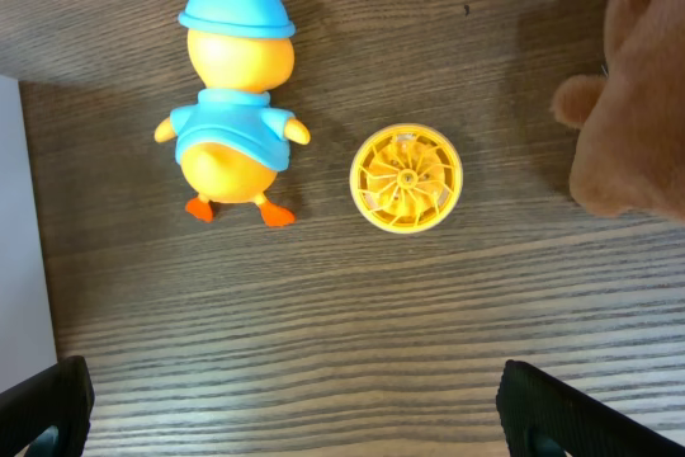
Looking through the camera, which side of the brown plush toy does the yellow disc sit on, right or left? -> left
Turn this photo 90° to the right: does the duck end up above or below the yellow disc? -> above
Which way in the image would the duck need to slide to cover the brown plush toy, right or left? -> right
